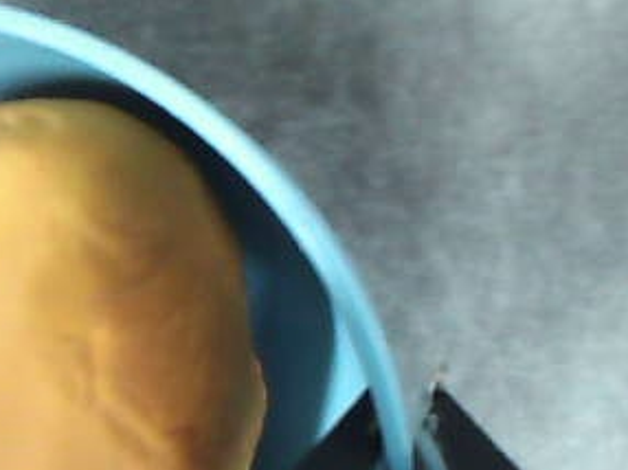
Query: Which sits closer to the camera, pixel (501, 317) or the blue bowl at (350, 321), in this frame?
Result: The blue bowl at (350, 321).
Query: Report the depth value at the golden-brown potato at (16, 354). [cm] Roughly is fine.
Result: 12 cm.
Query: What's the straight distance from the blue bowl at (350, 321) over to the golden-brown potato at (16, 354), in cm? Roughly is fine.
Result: 4 cm.
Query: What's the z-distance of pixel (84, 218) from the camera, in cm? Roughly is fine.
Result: 12 cm.
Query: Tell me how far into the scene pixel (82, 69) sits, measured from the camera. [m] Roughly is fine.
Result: 0.13 m.
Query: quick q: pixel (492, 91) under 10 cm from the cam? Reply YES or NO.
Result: NO.
